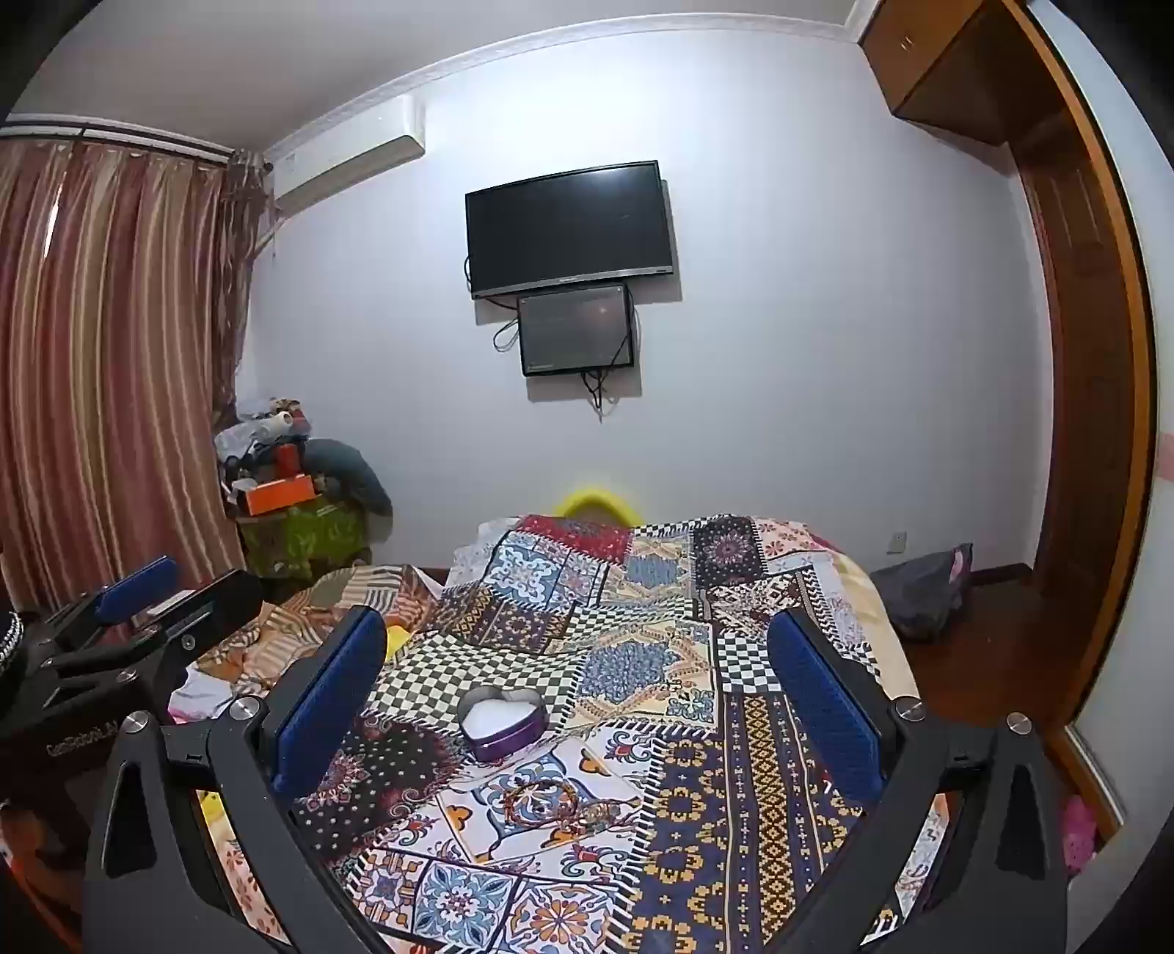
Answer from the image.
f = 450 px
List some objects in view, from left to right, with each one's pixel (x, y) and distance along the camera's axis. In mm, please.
1. striped curtain: [244, 198]; 1525 mm
2. orange box: [272, 495]; 1435 mm
3. white air conditioner: [378, 139]; 1379 mm
4. purple heart-shaped box: [495, 747]; 408 mm
5. small black monitor: [585, 329]; 1483 mm
6. black flat-screen television: [611, 221]; 1371 mm
7. gray plastic bag: [919, 596]; 1202 mm

